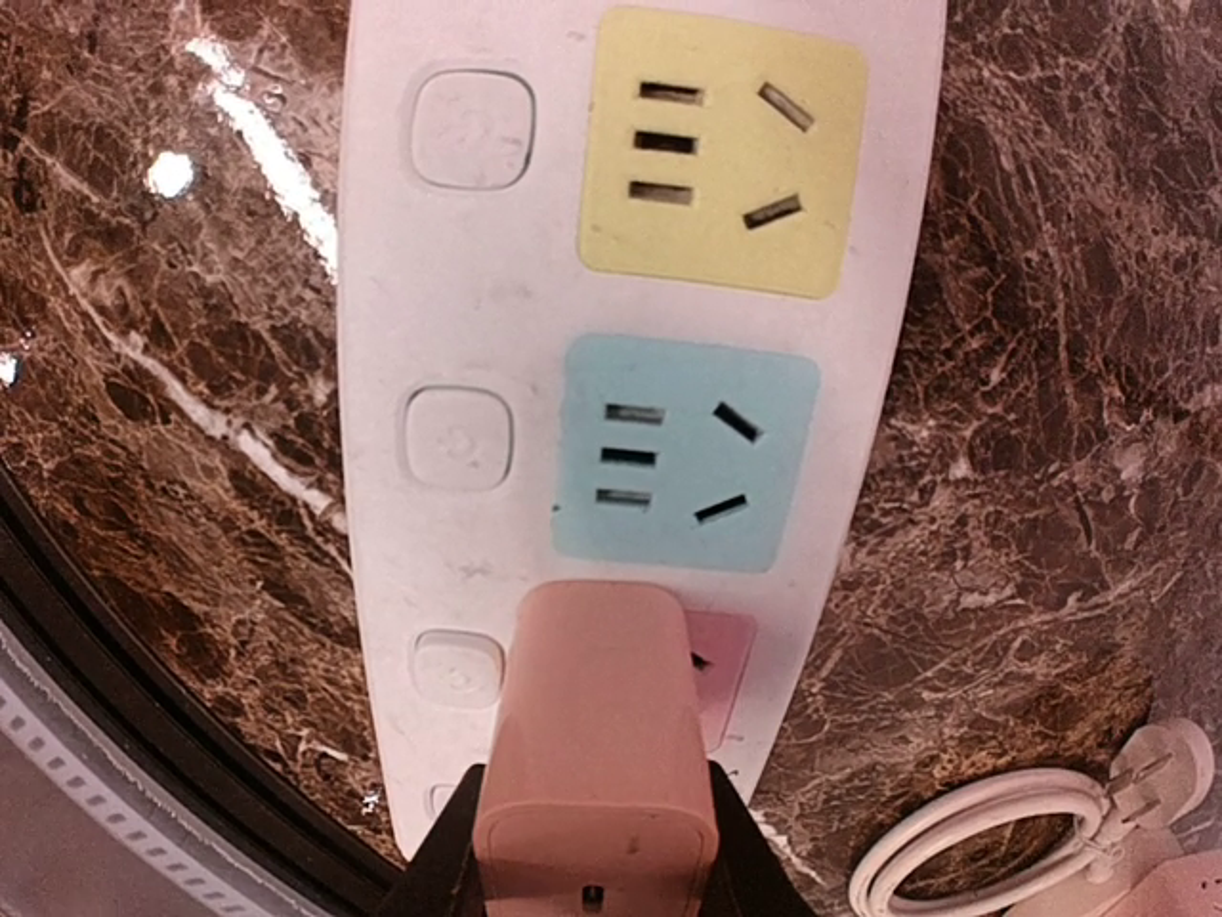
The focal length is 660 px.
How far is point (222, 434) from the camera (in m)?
0.122
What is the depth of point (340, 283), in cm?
8.1
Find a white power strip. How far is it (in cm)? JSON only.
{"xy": [631, 228], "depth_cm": 7.7}
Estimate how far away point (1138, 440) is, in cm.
11.7
